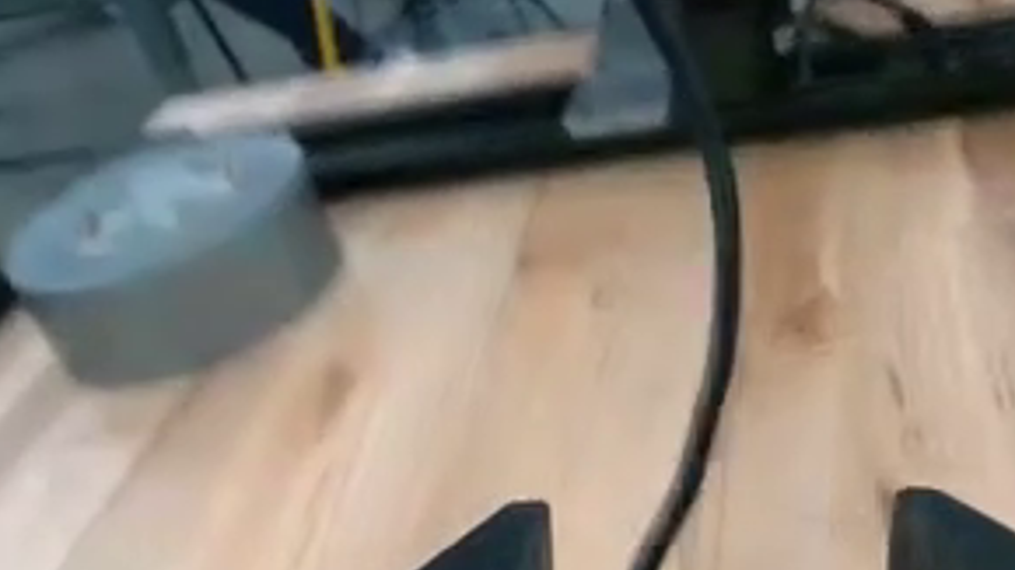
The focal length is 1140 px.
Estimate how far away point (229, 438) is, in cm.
43.1
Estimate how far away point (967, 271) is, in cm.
41.7
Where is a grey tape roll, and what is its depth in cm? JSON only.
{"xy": [173, 260], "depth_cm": 45.7}
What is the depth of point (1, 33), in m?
3.84
